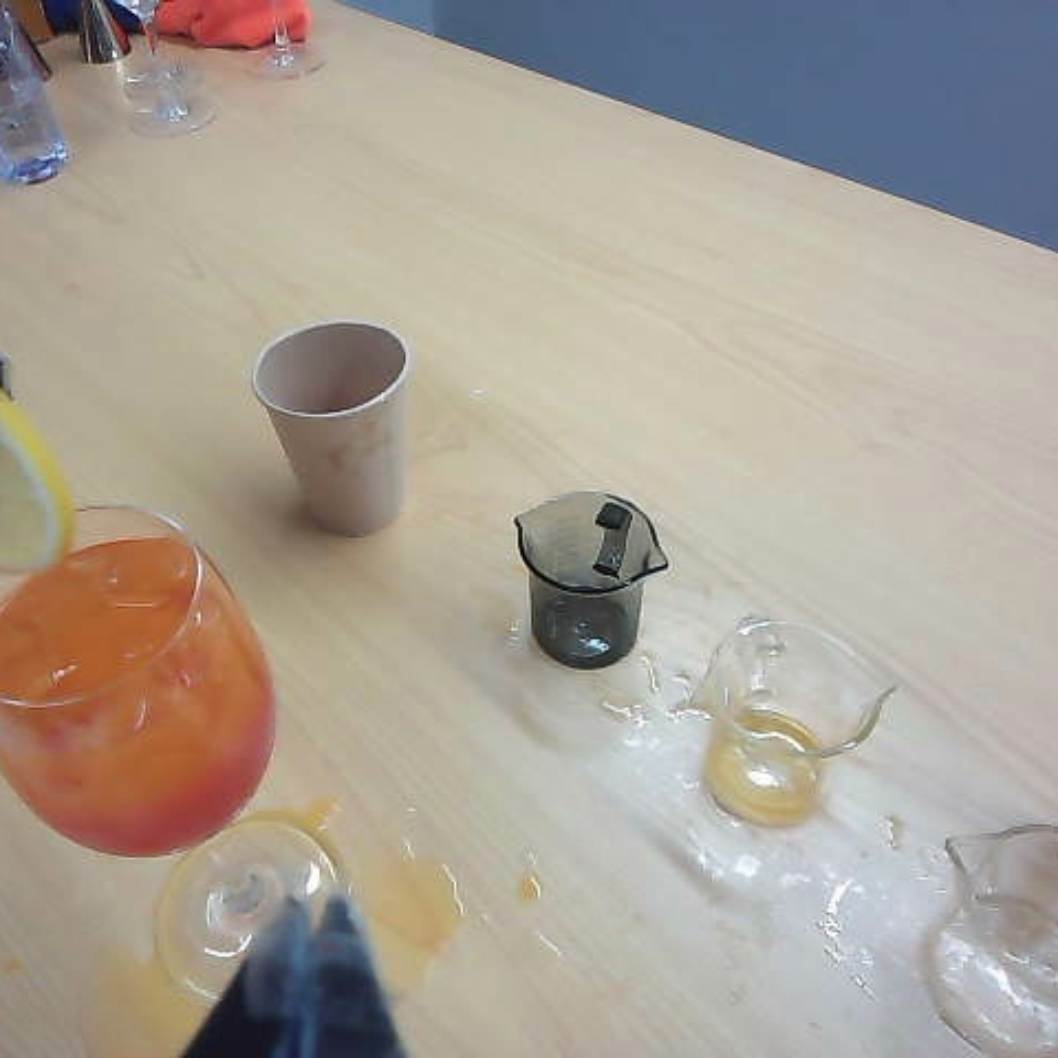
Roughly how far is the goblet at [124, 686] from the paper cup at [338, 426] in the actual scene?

Approx. 237 millimetres.

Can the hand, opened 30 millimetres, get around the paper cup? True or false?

False.

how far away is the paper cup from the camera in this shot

Approx. 462 millimetres.

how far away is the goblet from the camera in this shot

Approx. 244 millimetres.

